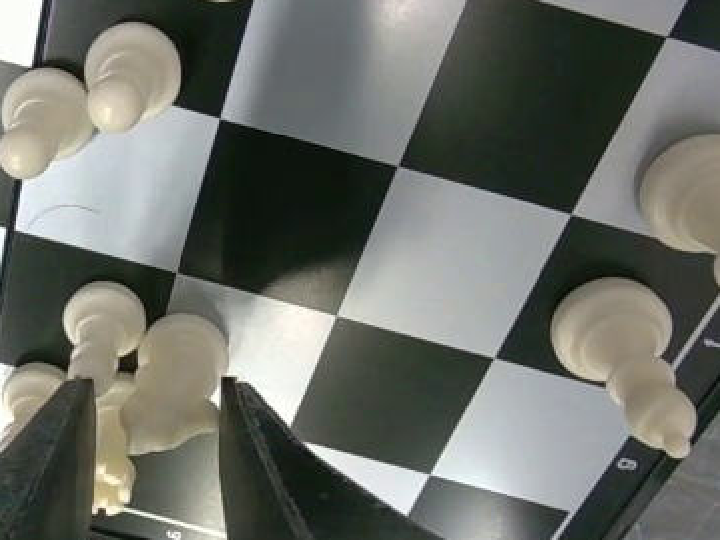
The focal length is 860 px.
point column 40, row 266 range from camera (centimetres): 15.6
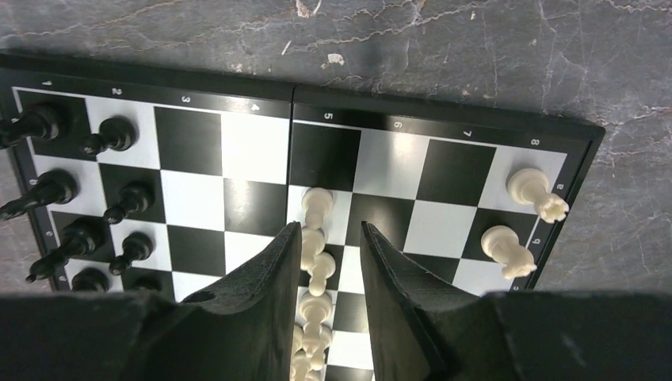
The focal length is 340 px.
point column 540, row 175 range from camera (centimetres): 15.5
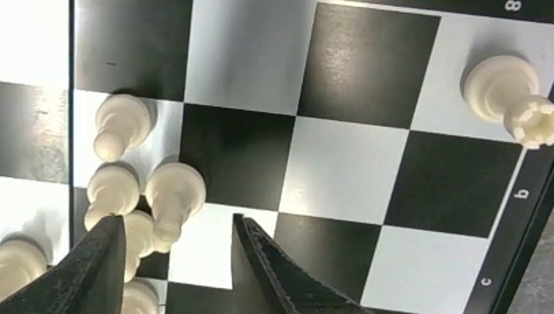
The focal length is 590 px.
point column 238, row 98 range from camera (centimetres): 16.4
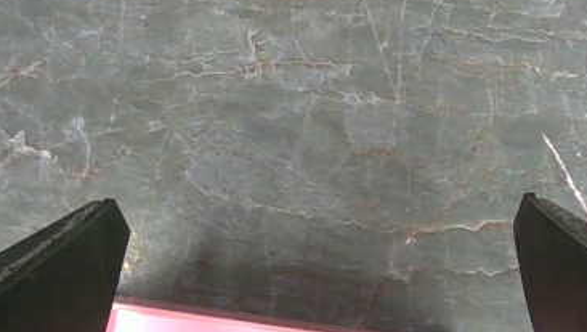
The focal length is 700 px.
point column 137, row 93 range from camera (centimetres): 31.4
